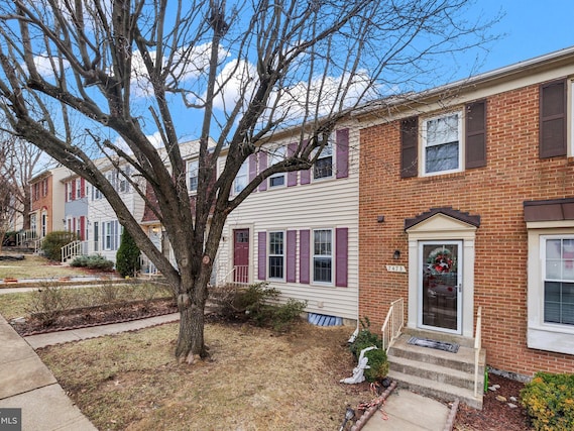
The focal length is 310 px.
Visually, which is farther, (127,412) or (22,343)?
(22,343)

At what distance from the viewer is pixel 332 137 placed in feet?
28.2

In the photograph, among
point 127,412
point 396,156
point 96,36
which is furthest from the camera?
point 396,156

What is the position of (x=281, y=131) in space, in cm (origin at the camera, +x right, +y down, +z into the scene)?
(-16, -250, 928)

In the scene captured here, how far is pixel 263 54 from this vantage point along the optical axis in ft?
17.1

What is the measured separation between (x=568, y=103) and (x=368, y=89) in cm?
329

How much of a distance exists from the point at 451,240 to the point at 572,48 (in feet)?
12.1

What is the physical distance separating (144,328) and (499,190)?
8110mm

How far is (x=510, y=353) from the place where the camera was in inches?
225

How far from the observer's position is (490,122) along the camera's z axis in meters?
6.15

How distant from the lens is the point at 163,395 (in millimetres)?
4220

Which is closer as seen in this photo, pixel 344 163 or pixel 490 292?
pixel 490 292

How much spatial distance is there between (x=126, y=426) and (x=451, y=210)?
6.49 meters

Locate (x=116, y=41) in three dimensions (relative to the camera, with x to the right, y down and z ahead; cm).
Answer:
(-245, -249, 436)

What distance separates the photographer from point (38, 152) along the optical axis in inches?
1007

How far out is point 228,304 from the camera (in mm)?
8439

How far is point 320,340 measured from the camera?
7.16m

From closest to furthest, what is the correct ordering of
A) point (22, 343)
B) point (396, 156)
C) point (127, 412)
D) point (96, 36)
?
point (127, 412) → point (96, 36) → point (22, 343) → point (396, 156)

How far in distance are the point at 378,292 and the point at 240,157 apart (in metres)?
4.51

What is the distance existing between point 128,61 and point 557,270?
754cm

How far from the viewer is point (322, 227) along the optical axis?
861cm

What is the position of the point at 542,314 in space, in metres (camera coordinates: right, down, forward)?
(4.30, 1.67, 5.43)

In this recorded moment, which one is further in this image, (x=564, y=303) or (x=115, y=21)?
(x=564, y=303)
